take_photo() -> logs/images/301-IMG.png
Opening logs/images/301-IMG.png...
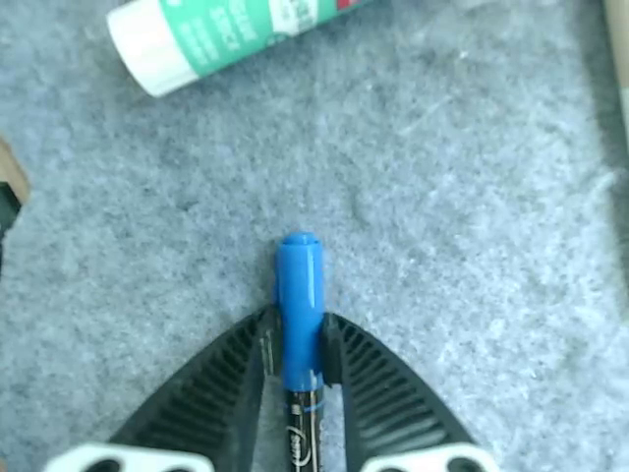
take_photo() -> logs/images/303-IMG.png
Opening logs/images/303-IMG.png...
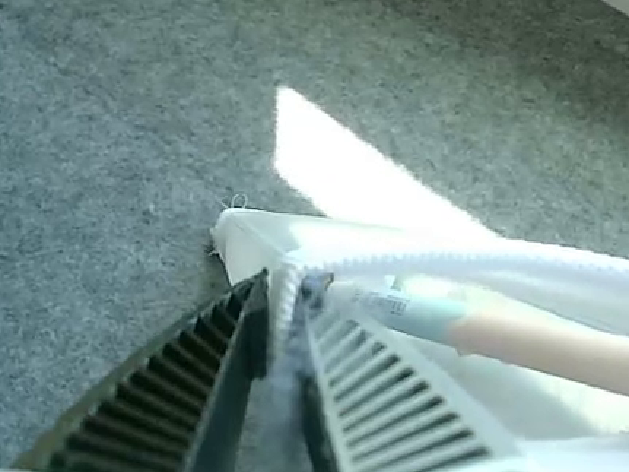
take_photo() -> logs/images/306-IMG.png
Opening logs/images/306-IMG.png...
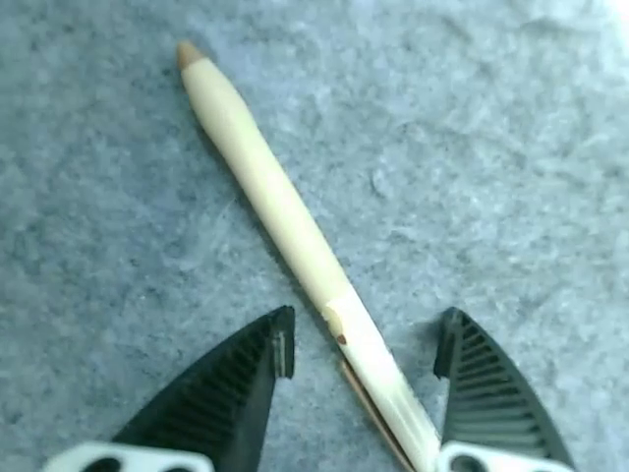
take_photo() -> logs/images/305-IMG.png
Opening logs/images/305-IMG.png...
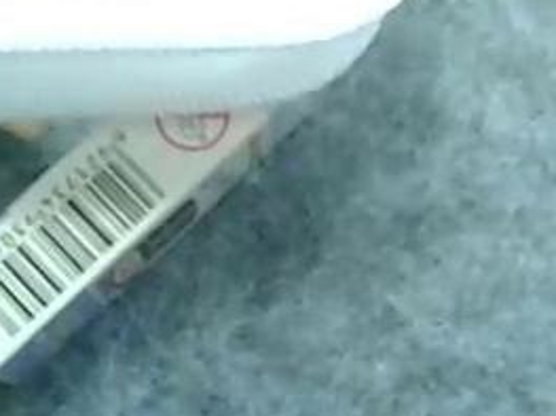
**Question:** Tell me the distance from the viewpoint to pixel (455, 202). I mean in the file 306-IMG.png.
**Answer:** 11.2cm

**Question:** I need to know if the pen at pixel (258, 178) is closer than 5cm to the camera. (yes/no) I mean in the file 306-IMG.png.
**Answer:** no

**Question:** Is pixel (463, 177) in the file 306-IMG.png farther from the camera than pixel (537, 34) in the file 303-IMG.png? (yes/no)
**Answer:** no

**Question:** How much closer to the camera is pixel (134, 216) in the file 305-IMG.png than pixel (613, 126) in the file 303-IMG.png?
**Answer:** 27.5cm

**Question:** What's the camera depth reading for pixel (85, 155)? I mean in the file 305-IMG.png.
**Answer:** 12.7cm

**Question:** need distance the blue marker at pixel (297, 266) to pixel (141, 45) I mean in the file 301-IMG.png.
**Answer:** 6.0cm

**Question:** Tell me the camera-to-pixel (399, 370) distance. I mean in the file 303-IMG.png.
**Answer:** 10.3cm

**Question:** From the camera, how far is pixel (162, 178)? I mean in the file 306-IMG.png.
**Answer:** 11.1cm

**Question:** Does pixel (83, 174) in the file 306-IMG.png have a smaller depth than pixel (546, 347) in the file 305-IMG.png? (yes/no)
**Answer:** yes

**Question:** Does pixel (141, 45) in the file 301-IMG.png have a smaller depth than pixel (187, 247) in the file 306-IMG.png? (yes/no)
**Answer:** yes

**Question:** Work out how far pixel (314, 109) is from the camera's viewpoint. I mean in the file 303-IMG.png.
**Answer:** 36.1cm

